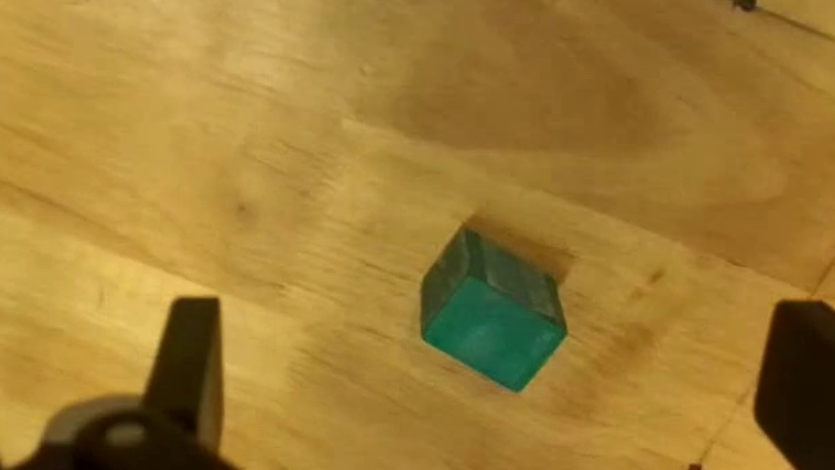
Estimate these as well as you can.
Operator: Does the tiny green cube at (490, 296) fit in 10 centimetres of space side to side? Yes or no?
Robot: yes
